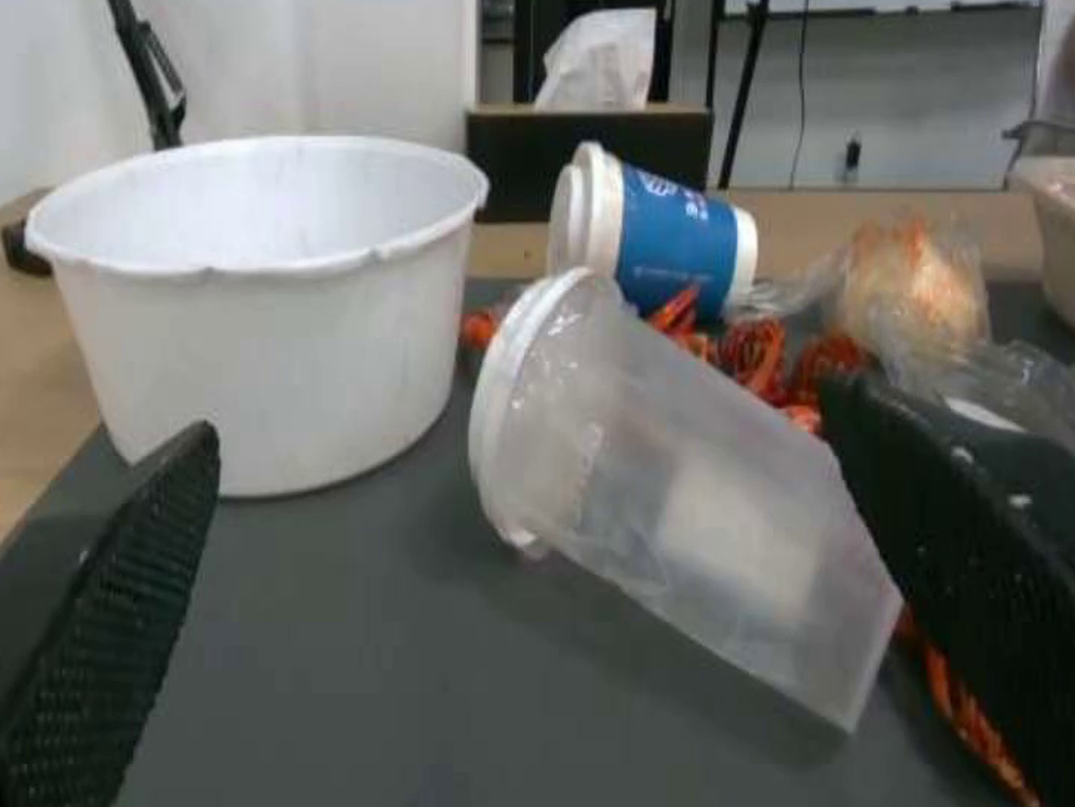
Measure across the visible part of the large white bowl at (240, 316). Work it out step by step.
Actual size ≈ 17.4 cm
Opposite edges: (71, 322), (459, 310)
Apparent size = √((459 − 71)² + (322 − 310)²) = 388 px
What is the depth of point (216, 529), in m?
0.32
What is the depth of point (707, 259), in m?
0.45
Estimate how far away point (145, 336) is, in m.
0.29
